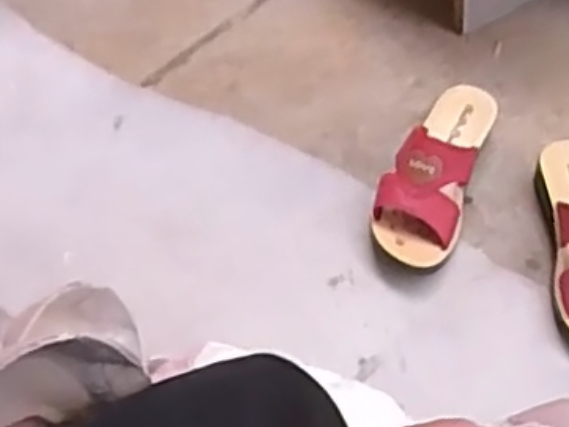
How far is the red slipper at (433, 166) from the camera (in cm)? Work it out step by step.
Edge pixels: (462, 84), (404, 266)
Actual size across the line of sight ≈ 18.9 cm
Apparent size = √((462 − 404)² + (266 − 84)²) = 191 px
Focal length ≈ 920 px
Depth = focal length × actual size / apparent size = 920 × 18.9 / 191 = 91.0 cm
